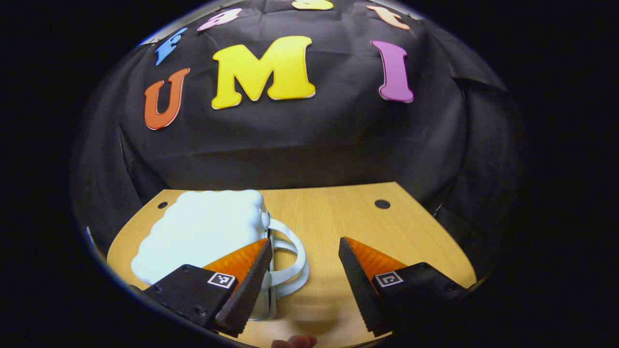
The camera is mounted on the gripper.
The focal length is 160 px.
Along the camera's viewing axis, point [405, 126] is 46 cm out.
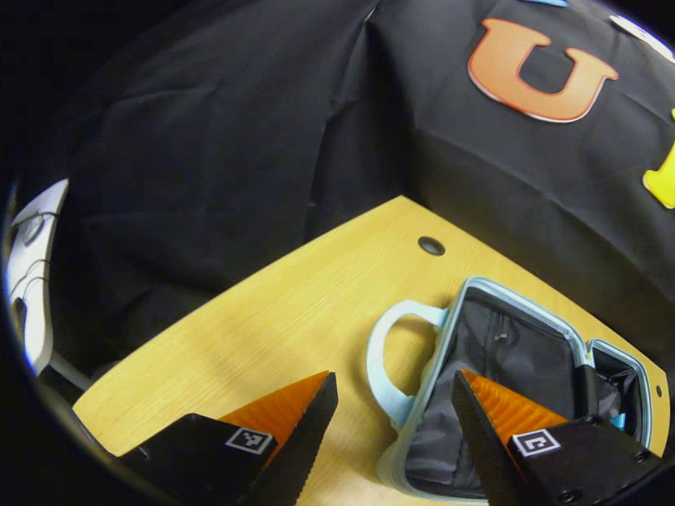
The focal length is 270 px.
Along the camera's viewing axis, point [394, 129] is 51 cm out.
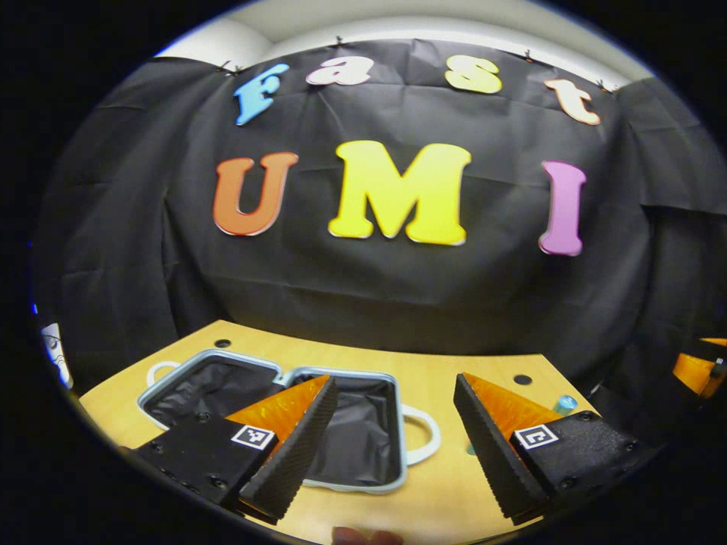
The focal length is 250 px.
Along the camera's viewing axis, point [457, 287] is 56 cm out.
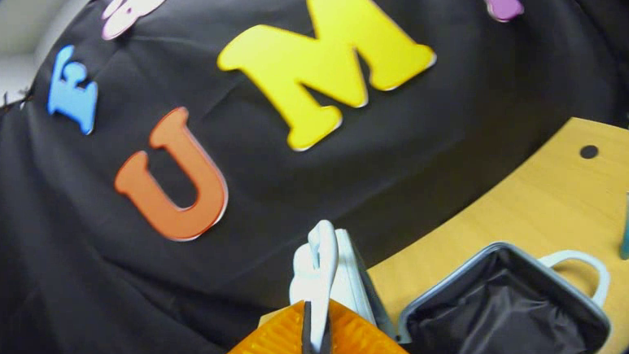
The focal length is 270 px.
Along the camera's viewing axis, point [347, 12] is 42 cm out.
